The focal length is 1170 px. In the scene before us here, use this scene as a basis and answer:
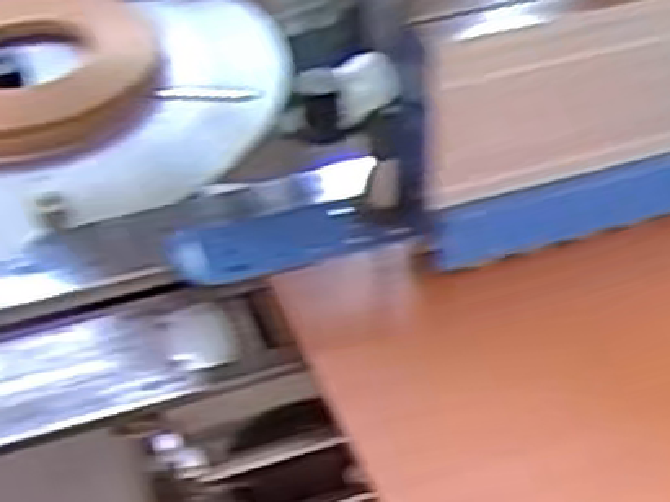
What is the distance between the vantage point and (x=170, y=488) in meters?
1.007

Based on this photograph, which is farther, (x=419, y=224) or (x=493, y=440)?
(x=419, y=224)

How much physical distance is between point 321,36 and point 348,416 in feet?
4.259

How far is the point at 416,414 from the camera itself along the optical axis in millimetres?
863

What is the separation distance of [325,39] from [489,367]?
1256 mm

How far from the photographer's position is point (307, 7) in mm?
2033

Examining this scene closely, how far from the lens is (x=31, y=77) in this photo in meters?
1.319

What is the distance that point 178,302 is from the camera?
1010mm

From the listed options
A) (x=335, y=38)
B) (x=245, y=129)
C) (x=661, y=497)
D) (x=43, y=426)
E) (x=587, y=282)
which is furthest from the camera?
(x=335, y=38)

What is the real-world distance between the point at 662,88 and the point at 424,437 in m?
0.355

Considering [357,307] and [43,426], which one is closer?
[43,426]

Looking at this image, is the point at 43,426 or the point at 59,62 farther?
the point at 59,62

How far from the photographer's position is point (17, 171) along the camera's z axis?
122.0 centimetres

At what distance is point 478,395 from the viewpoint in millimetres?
877

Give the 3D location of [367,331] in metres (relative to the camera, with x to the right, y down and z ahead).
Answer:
(0.027, 0.067, 0.964)

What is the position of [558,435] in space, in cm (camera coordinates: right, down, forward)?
(16.2, 13.4, 83.9)

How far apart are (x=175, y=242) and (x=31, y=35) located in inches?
19.23

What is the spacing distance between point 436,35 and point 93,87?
0.544 metres

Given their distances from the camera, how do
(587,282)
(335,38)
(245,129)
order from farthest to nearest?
(335,38) → (245,129) → (587,282)

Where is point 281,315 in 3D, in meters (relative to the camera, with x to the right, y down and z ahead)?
(-0.045, 0.054, 0.988)

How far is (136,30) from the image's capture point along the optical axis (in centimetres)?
141.1

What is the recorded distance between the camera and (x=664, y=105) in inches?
38.35

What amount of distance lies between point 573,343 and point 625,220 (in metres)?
0.167
